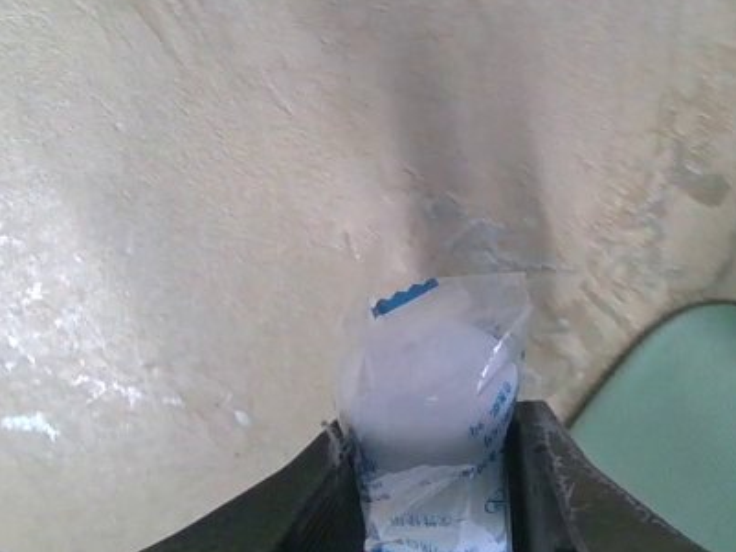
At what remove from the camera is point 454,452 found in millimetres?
136

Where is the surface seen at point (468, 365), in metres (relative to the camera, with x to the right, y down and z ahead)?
(0.018, 0.015, 0.133)

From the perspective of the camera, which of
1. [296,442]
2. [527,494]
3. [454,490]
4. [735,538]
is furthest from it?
[296,442]

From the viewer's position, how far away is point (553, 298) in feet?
0.731

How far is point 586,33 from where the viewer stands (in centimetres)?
18.6

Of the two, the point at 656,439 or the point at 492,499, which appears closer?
the point at 492,499

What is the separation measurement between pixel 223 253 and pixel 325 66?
52 mm

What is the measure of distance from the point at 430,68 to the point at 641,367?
0.111 m

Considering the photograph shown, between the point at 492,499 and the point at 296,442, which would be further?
the point at 296,442

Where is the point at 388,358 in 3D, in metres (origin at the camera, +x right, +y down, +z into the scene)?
(0.004, 0.014, 0.135)

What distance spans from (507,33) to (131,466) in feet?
0.499

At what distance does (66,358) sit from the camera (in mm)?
207

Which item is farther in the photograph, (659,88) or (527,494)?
(659,88)

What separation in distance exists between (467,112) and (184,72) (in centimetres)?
6.5

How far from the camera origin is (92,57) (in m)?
0.174

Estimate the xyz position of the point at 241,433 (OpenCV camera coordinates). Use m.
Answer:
(-0.034, 0.044, 0.228)

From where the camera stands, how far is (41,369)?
0.682ft

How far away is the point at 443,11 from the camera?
179 mm

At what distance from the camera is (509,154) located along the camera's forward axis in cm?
19.9

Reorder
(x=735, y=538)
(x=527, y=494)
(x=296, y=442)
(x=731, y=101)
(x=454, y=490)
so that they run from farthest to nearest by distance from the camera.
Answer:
(x=296, y=442) > (x=731, y=101) > (x=735, y=538) > (x=454, y=490) > (x=527, y=494)

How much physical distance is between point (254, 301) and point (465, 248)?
0.184 feet

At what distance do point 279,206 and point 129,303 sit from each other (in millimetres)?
44

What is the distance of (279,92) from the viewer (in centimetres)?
18.3
